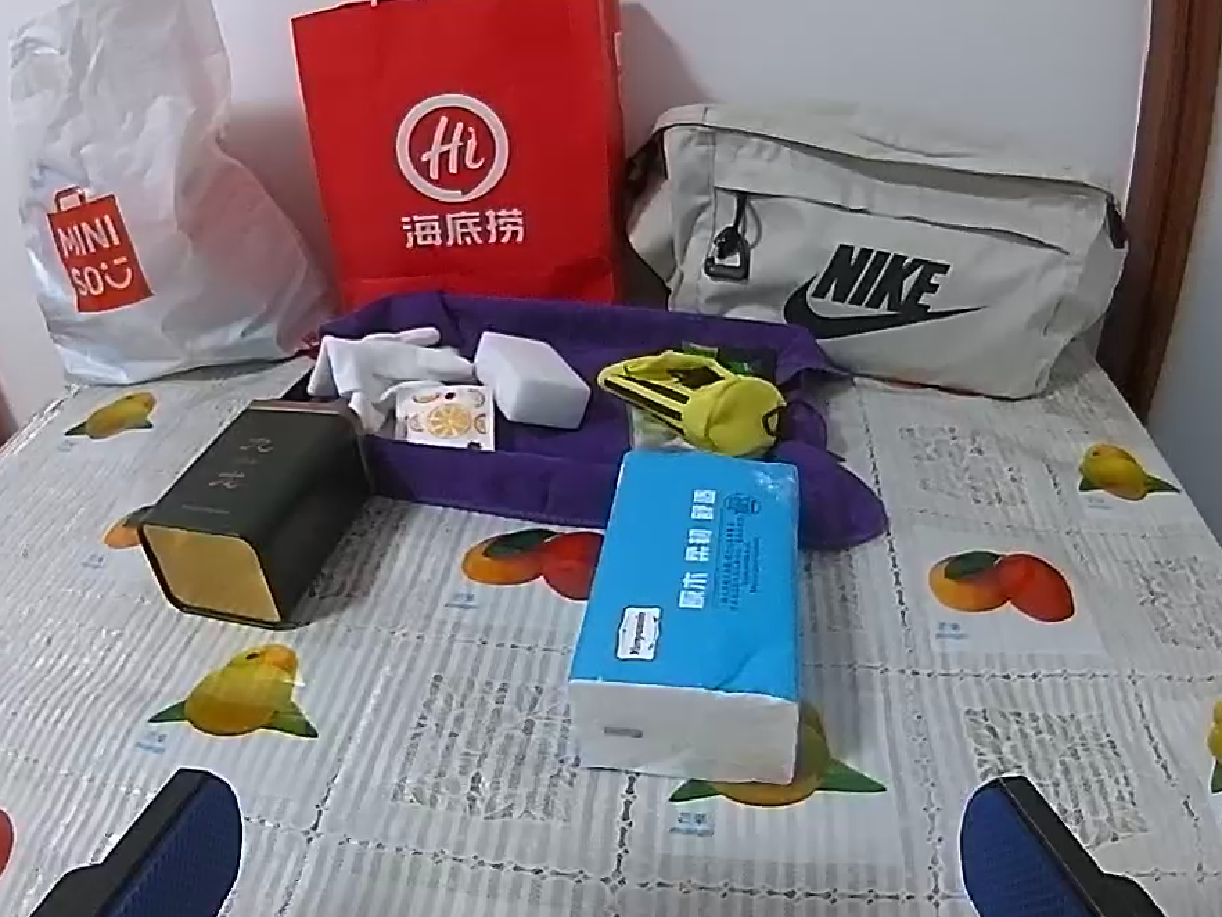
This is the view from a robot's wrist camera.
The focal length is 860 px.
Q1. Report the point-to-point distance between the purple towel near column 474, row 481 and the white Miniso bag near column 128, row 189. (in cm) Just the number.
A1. 34.9

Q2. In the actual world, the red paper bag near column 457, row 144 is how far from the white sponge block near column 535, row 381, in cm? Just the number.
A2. 21.0

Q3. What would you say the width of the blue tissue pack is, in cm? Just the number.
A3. 8.7

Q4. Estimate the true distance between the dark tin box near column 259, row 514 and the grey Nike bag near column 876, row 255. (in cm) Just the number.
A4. 42.8

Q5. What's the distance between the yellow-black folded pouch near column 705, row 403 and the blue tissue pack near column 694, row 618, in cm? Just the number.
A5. 14.8

